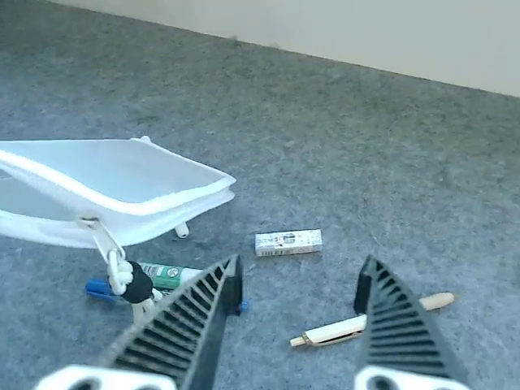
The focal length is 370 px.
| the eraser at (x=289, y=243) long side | 2.4 inches |
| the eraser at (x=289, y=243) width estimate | 0.8 inches |
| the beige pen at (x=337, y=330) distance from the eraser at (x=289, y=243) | 3.2 inches |
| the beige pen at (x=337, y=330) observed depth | 11.4 inches |
